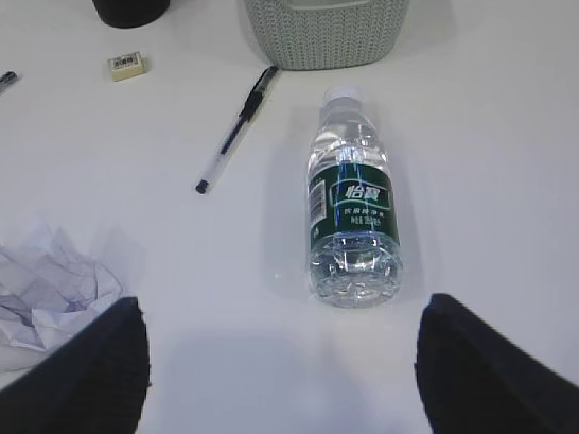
the waste paper at 22,296 camera depth = 326 millimeters
3D dist the point at 304,294 to the waste paper at 22,296 = 182 millimeters
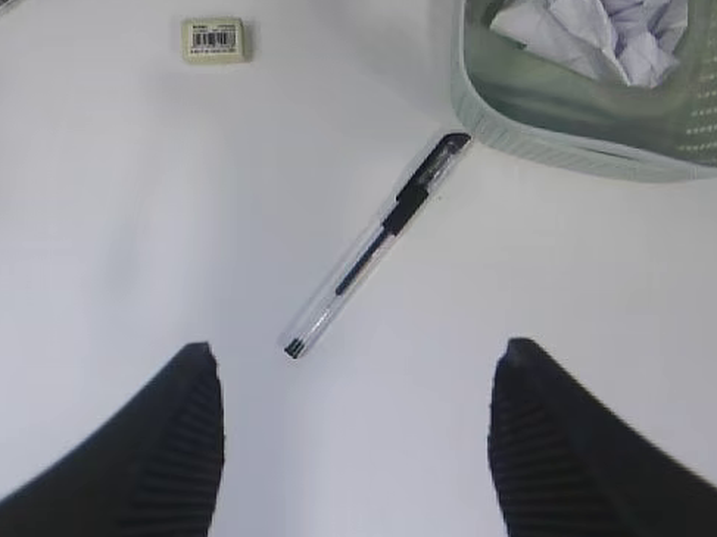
the point at 115,253 camera depth = 390 millimeters
3D dist the point at 115,253 to the basket at 710,106 = 326 millimeters
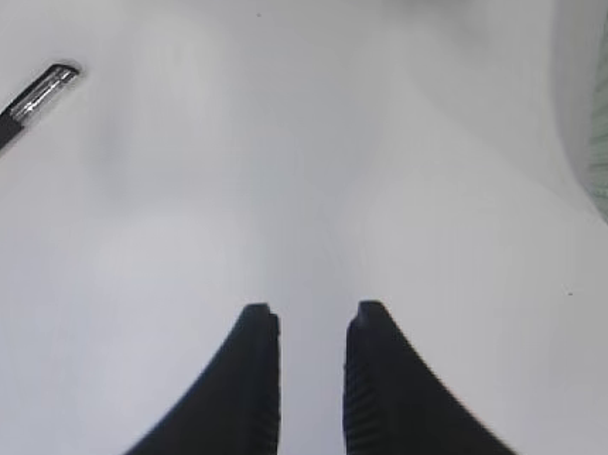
the point at 332,239 camera depth = 332 millimeters
3D dist the point at 453,317 to the point at 443,123 = 91 millimeters
